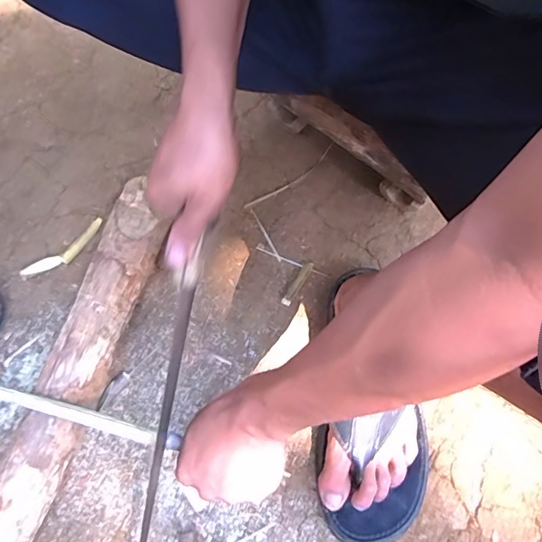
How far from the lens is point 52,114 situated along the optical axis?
0.67 m

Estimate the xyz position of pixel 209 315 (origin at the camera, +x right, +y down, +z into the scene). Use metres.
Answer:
(-0.072, 0.052, 0.552)

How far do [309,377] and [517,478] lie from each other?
1.100 ft

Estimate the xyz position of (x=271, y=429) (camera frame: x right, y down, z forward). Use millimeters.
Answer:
(0, 122, 360)

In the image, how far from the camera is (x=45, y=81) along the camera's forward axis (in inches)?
27.28

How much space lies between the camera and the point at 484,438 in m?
0.51

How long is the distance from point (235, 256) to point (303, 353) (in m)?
0.28

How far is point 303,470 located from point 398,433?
0.11 metres

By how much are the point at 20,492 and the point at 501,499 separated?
1.551ft

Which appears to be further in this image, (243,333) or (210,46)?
(243,333)

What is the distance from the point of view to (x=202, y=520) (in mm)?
470

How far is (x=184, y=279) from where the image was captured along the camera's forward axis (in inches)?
15.20

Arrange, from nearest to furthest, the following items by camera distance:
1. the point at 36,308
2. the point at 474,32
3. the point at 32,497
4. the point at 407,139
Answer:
the point at 474,32 < the point at 407,139 < the point at 32,497 < the point at 36,308

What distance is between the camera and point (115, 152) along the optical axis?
646 mm

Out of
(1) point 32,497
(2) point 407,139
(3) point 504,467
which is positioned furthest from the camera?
(3) point 504,467

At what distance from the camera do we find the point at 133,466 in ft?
1.60

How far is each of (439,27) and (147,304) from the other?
41.0 centimetres

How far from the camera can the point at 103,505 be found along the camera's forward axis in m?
0.48

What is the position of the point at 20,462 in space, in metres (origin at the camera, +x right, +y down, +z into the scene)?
(-0.234, 0.179, 0.438)

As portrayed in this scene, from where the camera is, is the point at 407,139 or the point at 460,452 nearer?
the point at 407,139

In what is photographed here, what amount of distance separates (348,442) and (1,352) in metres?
0.40

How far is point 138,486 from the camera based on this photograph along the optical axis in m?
0.48

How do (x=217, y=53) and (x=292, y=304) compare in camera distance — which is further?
(x=292, y=304)
